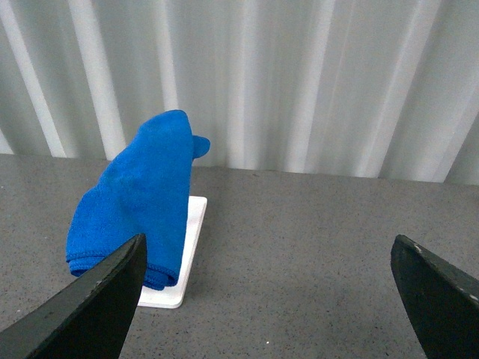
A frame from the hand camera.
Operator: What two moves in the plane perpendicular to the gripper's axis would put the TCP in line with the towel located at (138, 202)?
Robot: Left by 12.1 centimeters; down by 11.4 centimeters
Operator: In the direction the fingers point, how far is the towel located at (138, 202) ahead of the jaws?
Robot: 20.0 centimeters
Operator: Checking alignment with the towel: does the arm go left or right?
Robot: Left
